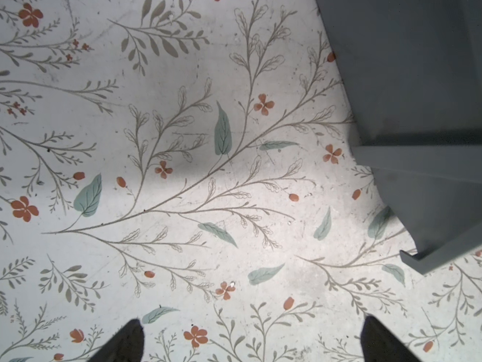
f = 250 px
the grey bin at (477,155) relative to gripper: 80 mm to the right, then 60 mm up, then 19 mm forward
